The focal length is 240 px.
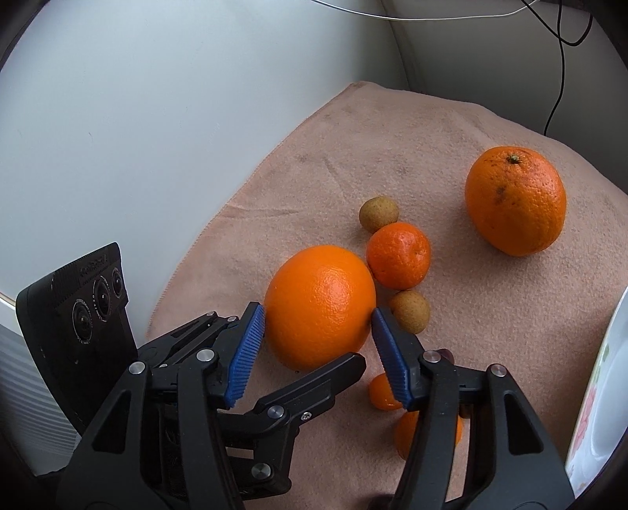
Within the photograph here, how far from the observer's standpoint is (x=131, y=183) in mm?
170

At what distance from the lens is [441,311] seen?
0.132 m

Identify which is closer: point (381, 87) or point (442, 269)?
point (442, 269)

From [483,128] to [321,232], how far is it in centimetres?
18.5

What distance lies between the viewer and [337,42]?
22.9 cm

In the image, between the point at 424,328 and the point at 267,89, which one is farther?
the point at 267,89

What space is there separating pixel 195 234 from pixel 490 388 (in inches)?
11.07

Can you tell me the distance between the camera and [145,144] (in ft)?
0.536

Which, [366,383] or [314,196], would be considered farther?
[314,196]

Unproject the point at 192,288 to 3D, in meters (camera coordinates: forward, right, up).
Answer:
(0.231, -0.130, -0.044)

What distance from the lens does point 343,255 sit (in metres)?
0.128

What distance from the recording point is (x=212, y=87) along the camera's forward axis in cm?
17.8

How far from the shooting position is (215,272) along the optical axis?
0.227 m

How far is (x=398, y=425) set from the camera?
0.097 m

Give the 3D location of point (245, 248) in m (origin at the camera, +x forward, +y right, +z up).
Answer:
(0.221, -0.066, -0.001)

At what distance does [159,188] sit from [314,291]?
18.8 cm

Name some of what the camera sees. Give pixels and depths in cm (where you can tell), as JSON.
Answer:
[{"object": "plate", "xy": [601, 412]}, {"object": "large orange", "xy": [320, 306], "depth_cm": 11.0}]

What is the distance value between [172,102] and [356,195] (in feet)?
0.619
